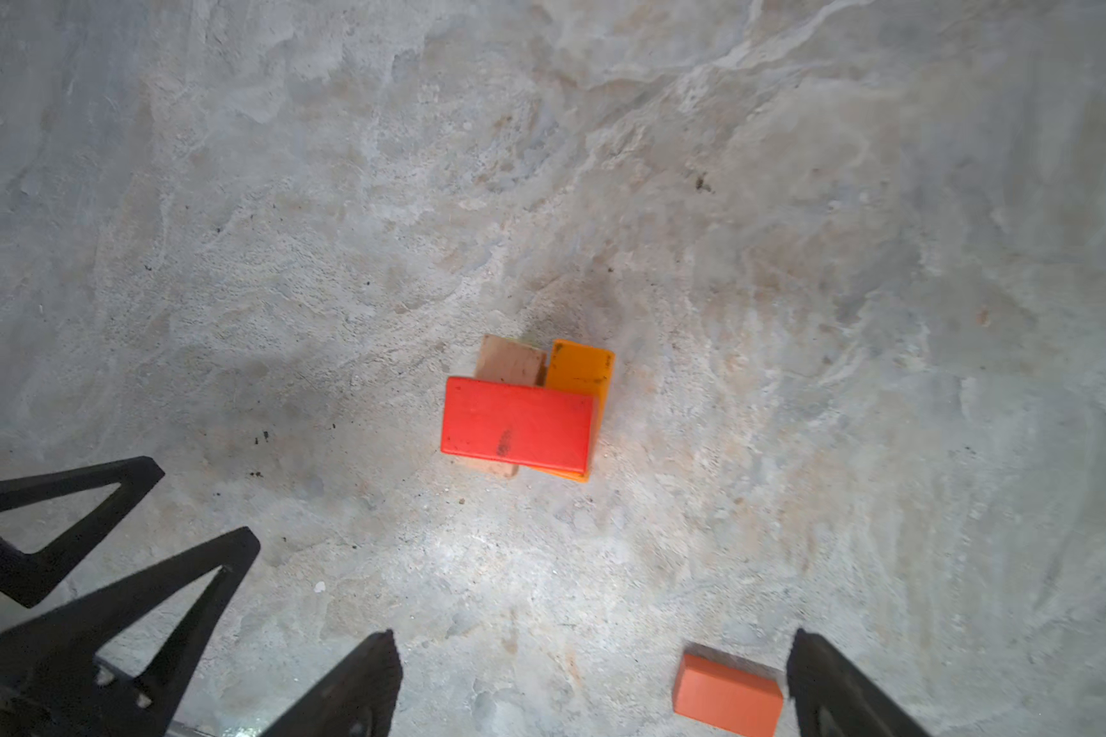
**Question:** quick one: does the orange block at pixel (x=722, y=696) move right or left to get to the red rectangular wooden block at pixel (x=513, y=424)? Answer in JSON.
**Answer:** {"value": "left"}

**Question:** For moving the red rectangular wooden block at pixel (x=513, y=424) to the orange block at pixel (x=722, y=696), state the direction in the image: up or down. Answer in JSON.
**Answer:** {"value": "down"}

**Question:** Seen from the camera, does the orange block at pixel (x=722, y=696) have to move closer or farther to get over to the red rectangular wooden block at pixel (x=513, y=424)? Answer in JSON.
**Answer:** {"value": "closer"}

